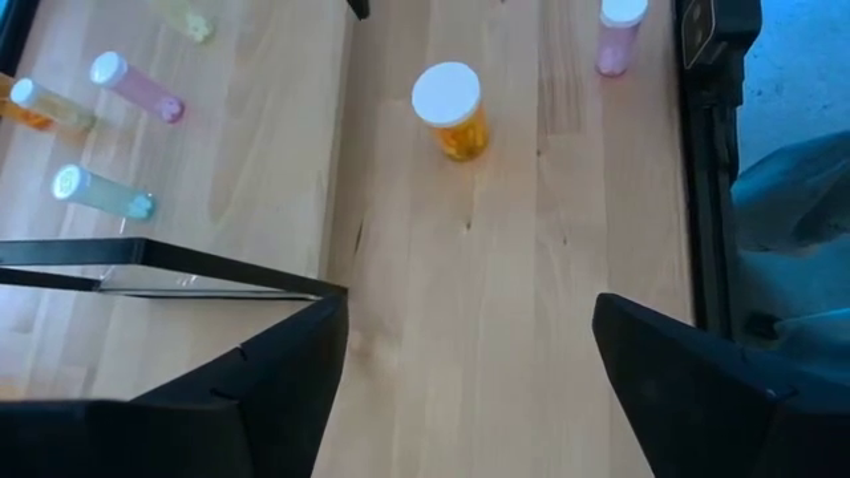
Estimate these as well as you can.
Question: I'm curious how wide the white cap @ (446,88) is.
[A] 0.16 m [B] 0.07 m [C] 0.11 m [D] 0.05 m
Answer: [D] 0.05 m

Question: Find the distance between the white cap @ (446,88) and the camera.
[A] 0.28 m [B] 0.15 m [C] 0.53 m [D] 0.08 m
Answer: [A] 0.28 m

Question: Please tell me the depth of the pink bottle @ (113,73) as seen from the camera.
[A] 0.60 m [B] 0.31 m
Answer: [B] 0.31 m

